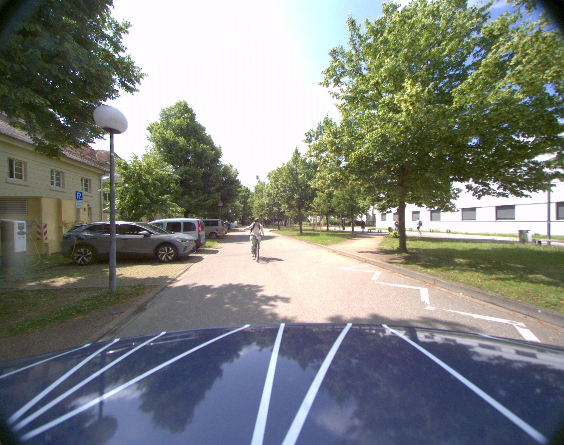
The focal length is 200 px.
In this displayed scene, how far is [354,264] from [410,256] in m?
2.88

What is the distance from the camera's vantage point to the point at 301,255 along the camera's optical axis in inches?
376

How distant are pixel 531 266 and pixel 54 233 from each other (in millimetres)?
18497

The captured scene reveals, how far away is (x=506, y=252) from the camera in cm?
868

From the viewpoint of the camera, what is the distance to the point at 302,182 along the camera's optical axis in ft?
61.8

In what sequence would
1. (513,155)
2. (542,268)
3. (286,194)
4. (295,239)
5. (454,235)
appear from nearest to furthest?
(513,155)
(542,268)
(295,239)
(286,194)
(454,235)

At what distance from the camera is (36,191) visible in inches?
640

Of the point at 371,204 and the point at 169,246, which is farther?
the point at 371,204

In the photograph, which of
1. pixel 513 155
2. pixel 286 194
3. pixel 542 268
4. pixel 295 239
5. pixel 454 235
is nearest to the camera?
pixel 513 155

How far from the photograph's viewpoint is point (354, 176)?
7646 mm

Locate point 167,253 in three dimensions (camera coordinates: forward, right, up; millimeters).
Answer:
(7684, -4480, -1098)

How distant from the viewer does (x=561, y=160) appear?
4081 mm

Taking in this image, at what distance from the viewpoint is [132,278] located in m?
6.18

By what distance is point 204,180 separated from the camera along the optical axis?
2347cm

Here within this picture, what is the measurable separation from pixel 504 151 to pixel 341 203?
17.5m

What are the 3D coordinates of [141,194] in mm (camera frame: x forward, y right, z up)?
(12198, -8725, 1837)

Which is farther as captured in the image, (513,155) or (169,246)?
(169,246)

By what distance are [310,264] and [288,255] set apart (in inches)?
87.5

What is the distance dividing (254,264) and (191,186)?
53.6 ft

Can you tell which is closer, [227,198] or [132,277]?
[132,277]

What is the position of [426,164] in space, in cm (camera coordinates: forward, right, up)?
(703, 508, 214)

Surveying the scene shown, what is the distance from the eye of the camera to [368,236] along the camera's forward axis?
2123 cm

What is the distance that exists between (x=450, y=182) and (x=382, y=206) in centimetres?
637
